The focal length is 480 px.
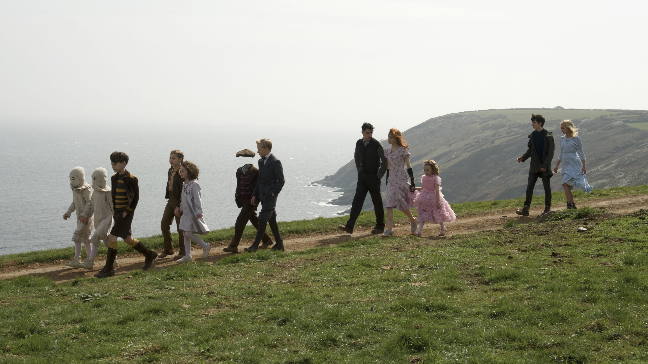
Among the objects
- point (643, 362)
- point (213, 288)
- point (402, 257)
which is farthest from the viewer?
point (402, 257)

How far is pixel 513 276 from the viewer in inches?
310

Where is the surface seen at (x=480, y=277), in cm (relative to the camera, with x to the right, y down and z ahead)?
(265, 162, 814)

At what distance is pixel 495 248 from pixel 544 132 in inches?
221

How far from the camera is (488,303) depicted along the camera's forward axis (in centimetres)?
668

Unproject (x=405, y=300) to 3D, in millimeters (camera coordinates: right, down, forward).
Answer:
(1172, 1714, 6938)

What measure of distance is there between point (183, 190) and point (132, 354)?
5831 mm

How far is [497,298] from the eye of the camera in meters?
6.91

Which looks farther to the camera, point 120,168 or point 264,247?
point 264,247

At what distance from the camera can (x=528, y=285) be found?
736cm

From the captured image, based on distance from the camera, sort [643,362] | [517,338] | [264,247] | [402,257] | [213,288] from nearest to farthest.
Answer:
[643,362], [517,338], [213,288], [402,257], [264,247]

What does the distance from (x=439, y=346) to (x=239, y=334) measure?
8.07 feet

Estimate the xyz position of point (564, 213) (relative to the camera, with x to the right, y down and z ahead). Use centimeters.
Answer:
(658, 86, 1318)

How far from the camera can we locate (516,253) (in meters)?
9.66

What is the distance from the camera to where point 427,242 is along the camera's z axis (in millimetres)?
11609

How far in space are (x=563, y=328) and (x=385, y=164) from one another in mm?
7597

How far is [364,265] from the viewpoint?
31.1 feet

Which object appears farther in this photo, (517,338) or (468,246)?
(468,246)

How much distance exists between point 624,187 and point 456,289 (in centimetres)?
1860

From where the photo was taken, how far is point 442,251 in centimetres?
1036

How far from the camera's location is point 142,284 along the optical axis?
8727 mm

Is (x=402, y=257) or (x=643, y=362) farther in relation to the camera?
(x=402, y=257)

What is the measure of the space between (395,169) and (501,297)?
20.6ft
